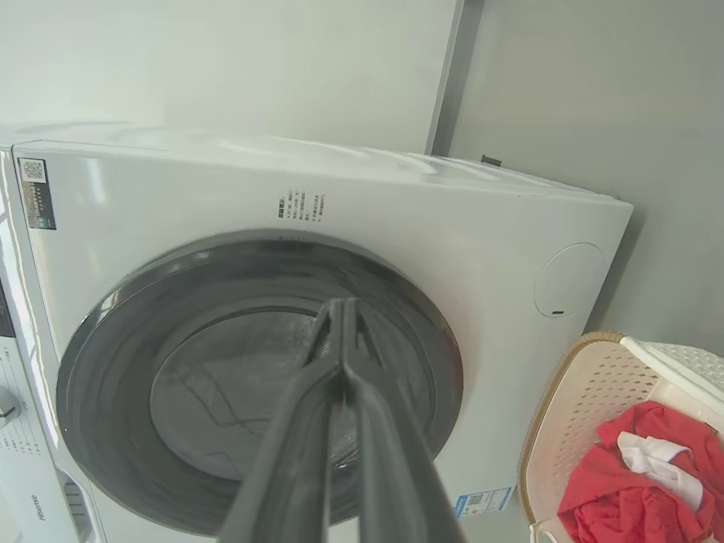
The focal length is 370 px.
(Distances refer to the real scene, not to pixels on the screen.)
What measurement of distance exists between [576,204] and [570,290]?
0.374ft

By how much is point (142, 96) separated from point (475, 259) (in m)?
0.793

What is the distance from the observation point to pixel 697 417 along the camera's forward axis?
0.379 meters

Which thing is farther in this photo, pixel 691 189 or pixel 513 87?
pixel 513 87

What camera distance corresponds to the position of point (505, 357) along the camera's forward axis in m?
0.507

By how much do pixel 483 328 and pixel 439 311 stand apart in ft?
0.277

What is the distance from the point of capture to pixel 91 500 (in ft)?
1.581

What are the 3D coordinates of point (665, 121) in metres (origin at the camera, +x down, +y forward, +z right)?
(-0.180, 0.452, 0.365)

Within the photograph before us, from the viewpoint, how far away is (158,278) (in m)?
0.371

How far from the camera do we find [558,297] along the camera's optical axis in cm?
48.6

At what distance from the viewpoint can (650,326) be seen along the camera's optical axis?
17.90 inches

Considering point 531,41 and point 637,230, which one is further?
point 531,41

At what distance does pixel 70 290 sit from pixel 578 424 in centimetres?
60.0

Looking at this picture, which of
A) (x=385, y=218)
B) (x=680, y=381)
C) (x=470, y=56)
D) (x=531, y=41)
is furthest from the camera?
(x=470, y=56)

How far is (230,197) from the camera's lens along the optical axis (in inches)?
14.68

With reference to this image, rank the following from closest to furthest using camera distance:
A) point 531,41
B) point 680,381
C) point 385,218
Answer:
point 680,381, point 385,218, point 531,41

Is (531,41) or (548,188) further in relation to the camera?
(531,41)

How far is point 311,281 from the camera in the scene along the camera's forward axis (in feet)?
1.323

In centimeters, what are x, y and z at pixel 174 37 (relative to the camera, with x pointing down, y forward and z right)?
(-47.8, 78.5, -38.2)

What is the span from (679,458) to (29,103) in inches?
48.36

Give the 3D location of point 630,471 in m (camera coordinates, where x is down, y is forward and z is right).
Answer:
(0.209, 0.369, 0.282)

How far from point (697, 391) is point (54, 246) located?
0.567 m

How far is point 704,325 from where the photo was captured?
39.3 cm
